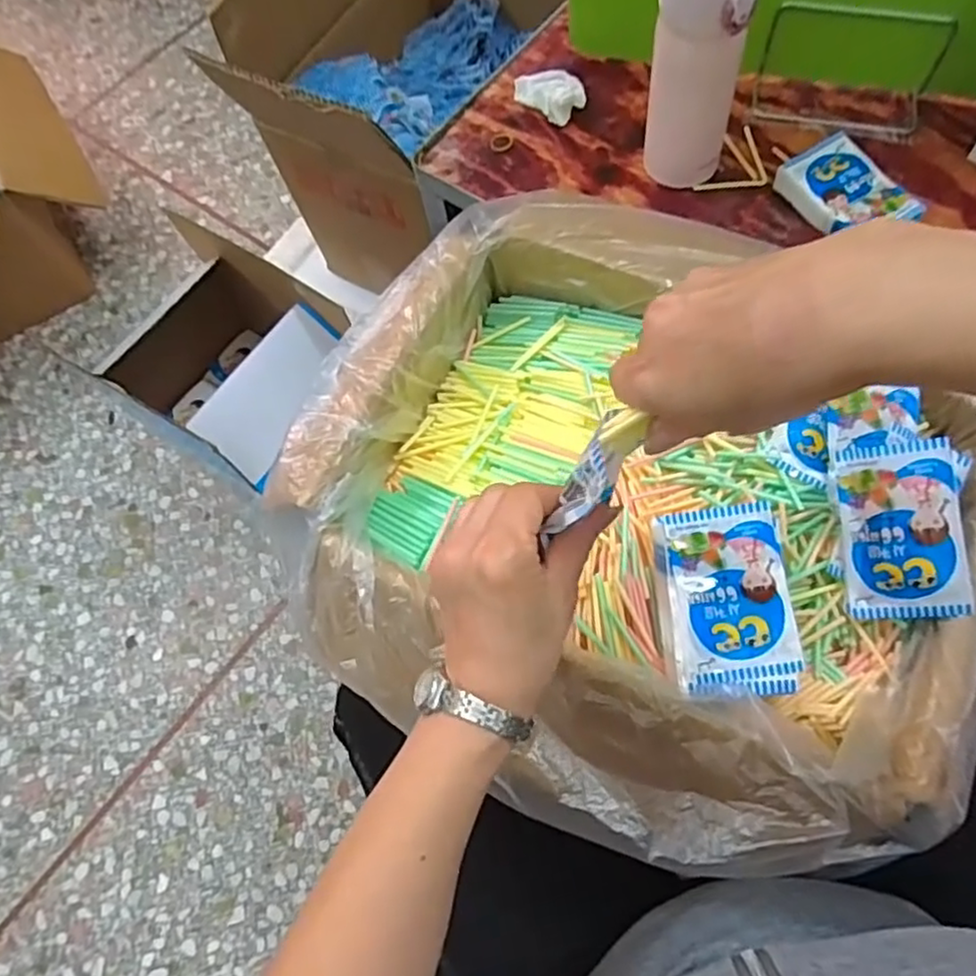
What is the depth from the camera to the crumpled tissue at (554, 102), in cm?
65.7
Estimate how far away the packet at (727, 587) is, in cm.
42.2
